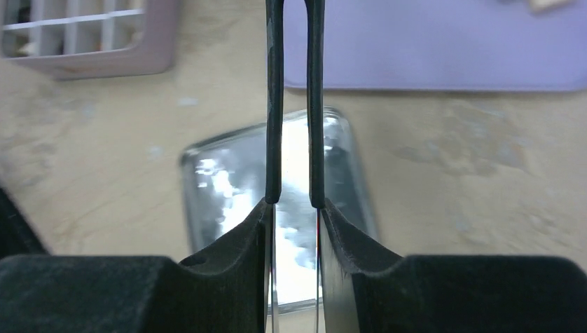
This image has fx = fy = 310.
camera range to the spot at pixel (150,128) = 36 centimetres
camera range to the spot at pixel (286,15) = 33 centimetres
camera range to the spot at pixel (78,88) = 38 centimetres
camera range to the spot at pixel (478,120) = 28 centimetres
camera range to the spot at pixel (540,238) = 26 centimetres
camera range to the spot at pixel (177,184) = 34 centimetres
